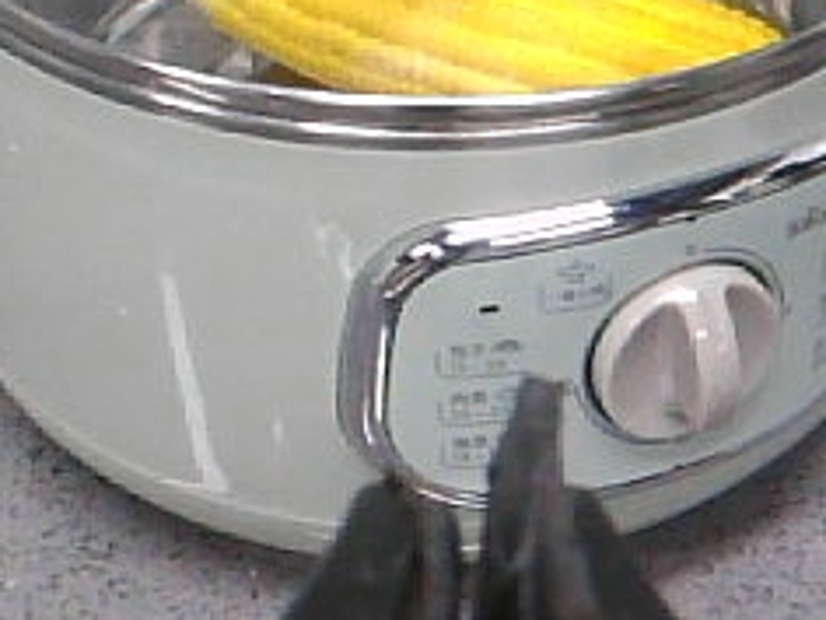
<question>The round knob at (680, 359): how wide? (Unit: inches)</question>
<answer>1.5 inches</answer>
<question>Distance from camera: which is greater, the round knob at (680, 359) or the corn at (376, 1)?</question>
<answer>the corn</answer>
